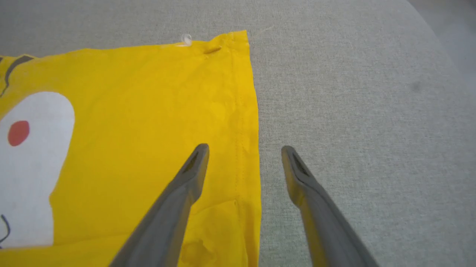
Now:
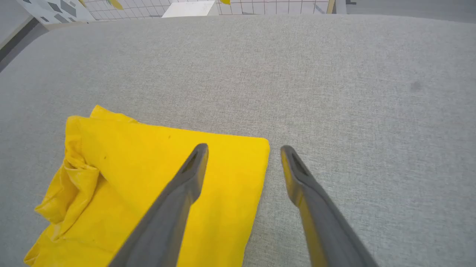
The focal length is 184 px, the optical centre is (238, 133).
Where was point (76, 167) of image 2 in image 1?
out of view
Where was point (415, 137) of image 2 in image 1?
[265, 78]
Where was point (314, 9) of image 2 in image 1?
out of view
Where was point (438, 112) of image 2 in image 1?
[290, 51]
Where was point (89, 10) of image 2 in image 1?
out of view
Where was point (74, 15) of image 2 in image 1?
out of view
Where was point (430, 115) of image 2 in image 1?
[282, 55]
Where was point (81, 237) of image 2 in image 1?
out of view
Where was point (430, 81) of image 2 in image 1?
[285, 23]
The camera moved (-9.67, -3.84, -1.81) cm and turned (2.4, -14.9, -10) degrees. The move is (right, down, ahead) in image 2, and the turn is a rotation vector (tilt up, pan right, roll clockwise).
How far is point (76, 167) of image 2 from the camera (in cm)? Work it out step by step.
In image 1: out of view, so can't triangulate
Estimated depth: about 18.2 cm
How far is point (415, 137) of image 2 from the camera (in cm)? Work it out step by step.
In image 1: (265, 78)
Lens distortion: too large to triangulate
Estimated depth: about 17.2 cm
